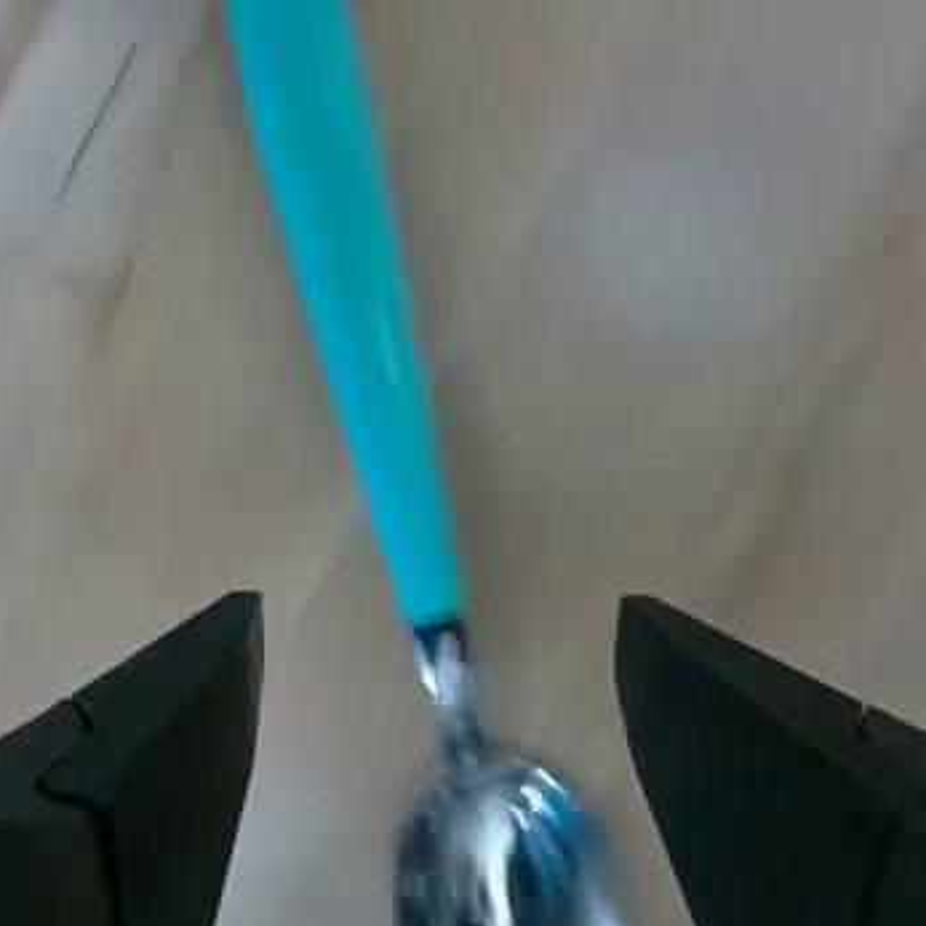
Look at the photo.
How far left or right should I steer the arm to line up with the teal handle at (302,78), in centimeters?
Left by 2.2 centimeters.
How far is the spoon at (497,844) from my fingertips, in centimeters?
~5.9 centimeters.
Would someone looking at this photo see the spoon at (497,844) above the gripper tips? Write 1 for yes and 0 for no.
0.
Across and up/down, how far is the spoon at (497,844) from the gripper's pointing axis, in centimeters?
Right by 1.1 centimeters, down by 5.4 centimeters.
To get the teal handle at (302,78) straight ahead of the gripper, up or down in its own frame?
Up.
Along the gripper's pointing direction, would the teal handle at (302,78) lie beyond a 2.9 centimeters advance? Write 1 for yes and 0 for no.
1
